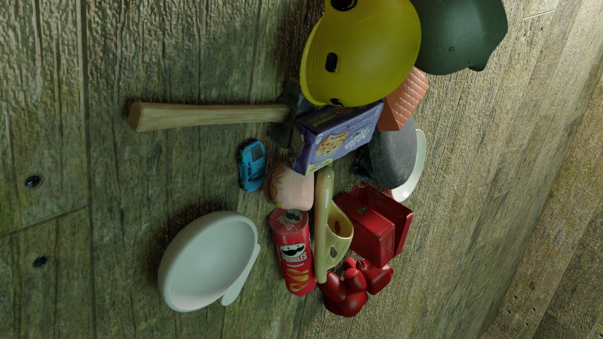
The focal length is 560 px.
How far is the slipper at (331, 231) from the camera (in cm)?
114.9
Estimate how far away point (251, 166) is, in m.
0.919
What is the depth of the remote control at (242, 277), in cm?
105.9
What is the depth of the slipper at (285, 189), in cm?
98.9
